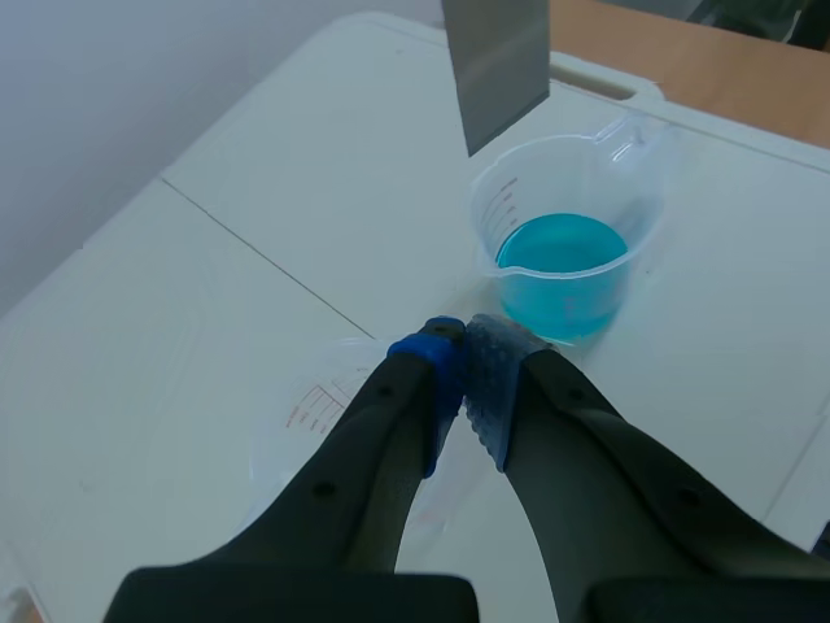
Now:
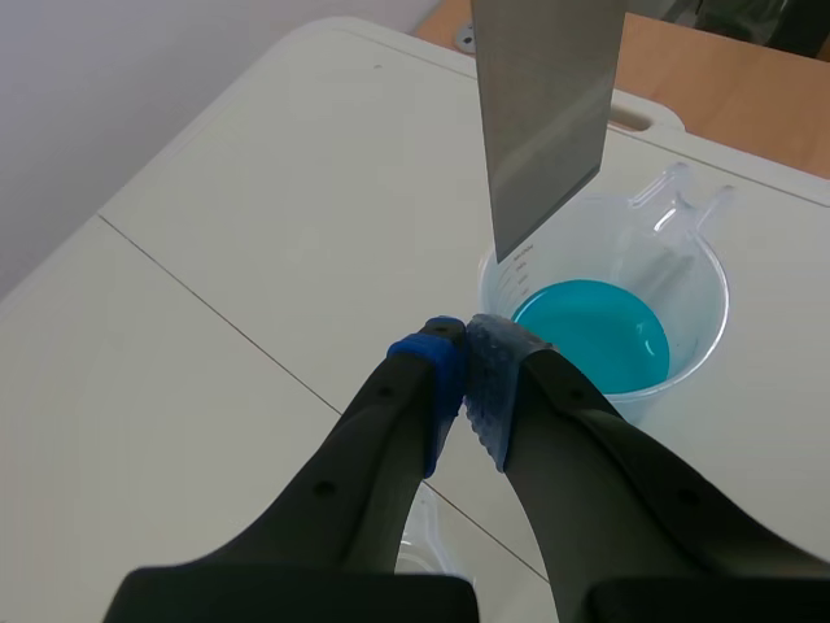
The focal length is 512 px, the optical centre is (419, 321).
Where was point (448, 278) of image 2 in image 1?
[454, 221]
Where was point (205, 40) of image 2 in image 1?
[251, 34]
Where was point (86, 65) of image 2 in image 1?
[151, 54]
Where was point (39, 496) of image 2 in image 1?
[112, 396]
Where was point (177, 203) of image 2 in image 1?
[226, 166]
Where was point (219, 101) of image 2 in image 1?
[264, 83]
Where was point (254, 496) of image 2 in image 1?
[287, 392]
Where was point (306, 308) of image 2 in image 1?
[334, 247]
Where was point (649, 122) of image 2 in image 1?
[631, 93]
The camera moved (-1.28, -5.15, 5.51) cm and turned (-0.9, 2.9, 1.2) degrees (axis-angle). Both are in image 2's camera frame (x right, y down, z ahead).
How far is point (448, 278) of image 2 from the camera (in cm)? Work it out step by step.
Same point in image 1: (454, 221)
Lens distortion: small
Without the rotation = (454, 221) rotated by (0.9, -2.9, -1.2) degrees = (426, 212)
Parallax in y = 212 − 278 = -66 px
Pixels from centre = 212 − 321 = -109 px
Depth = (focal length × move down − pixels from centre × move ahead) ÷ parallax = (512 × (-5.15) − (-109) × 5.51) ÷ (-66) = (-2636.8 − (-600.59)) ÷ (-66) = -2036.21 ÷ (-66) = 30.9 cm
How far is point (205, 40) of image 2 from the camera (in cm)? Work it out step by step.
Same point in image 1: (251, 34)
Lens distortion: small
Without the rotation = (251, 34) rotated by (0.9, -2.9, -1.2) degrees = (214, 22)
Parallax in y = 22 − 40 = -18 px
Pixels from centre = 22 − 321 = -299 px
Depth = (focal length × move down − pixels from centre × move ahead) ÷ parallax = (512 × (-5.15) − (-299) × 5.51) ÷ (-18) = (-2636.8 − (-1647.49)) ÷ (-18) = -989.31 ÷ (-18) = 55.0 cm
